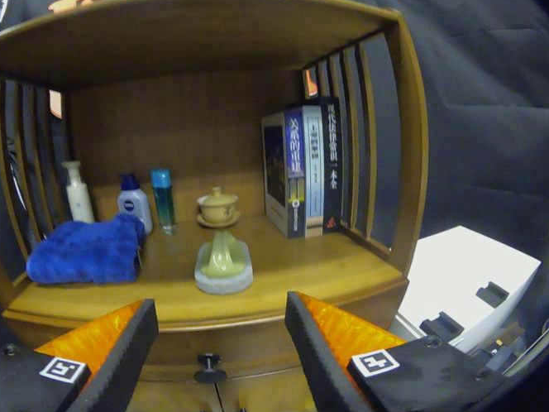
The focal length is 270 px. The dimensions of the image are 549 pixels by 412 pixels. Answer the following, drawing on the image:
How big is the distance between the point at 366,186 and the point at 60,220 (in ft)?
1.859

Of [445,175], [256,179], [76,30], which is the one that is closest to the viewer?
[76,30]

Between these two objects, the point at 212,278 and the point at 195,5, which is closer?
the point at 195,5

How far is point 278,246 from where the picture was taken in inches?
18.15

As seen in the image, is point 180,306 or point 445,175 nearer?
point 180,306

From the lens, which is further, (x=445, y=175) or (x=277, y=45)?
(x=445, y=175)

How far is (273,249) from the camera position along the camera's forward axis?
45.0 centimetres

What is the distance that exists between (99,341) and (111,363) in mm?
20

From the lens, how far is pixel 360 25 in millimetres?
287

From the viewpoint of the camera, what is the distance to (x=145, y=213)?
50.1 cm

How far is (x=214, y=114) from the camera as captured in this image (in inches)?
21.81

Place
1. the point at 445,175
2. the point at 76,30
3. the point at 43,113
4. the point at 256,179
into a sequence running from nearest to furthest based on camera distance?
the point at 76,30 → the point at 43,113 → the point at 256,179 → the point at 445,175

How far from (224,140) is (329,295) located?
0.432 m

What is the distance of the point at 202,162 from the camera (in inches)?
22.74

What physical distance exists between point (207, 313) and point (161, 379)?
0.503ft

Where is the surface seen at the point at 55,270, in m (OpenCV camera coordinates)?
(-0.286, 0.107, 0.267)

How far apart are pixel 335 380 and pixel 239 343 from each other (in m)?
0.256

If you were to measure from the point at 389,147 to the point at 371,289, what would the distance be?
0.697 metres

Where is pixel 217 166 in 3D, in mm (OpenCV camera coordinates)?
(-127, -101, 590)

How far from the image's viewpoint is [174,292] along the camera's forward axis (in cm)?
31.9

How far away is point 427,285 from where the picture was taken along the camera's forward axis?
0.518 metres

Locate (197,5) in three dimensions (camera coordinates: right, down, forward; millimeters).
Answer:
(-70, -255, 210)

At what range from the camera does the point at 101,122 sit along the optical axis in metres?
0.478
